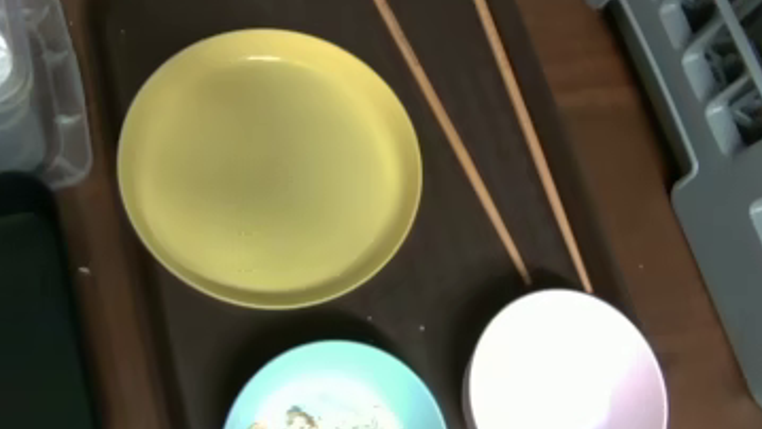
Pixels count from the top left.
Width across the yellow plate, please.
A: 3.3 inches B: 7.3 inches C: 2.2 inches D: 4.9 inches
B
